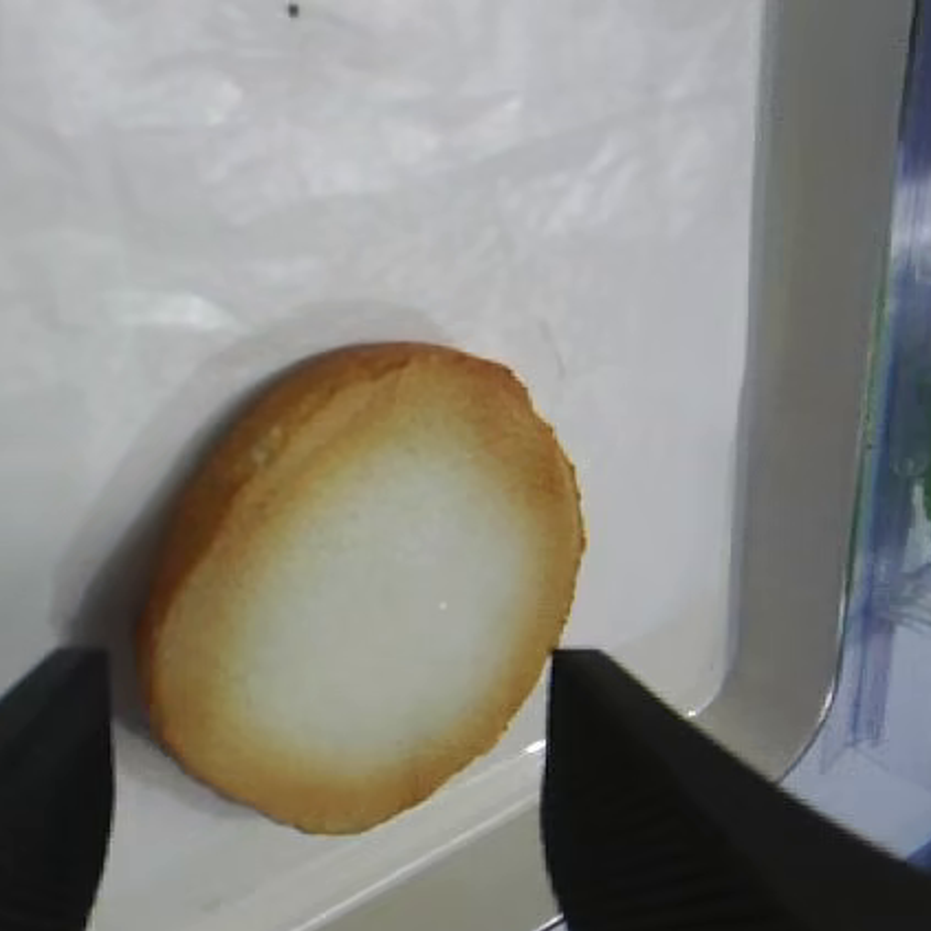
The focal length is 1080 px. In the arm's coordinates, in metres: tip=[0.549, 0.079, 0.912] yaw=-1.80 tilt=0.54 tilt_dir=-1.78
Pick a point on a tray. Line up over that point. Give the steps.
Tray: at (806, 417)
Going straight down, the gripper lands at: (89, 499)
Error right in the picture ~ 0.168 m
Error up in the picture ~ -0.008 m (measured in the arm's xy plane; from this camera angle, the point appears above the landing spot)
Picture right, in the arm's axes = (cos(yaw), sin(yaw)) = (cos(-1.80), sin(-1.80)) = (-0.227, -0.974)
Picture up, in the arm's axes = (-sin(yaw), cos(yaw)) = (0.974, -0.227)
Move = error right * picture right + error up * picture up = 0.168 * (-0.227, -0.974) + (-0.008) * (0.974, -0.227) = (-0.046, -0.162) m
New position = tip + move = (0.549, 0.079) + (-0.046, -0.162) = (0.503, -0.083) m
Length of the move = sqrt((-0.046)**2 + (-0.162)**2) = 0.168 m
Lined up already (within 0.02 m)? 0.168 >= 0.02, so no
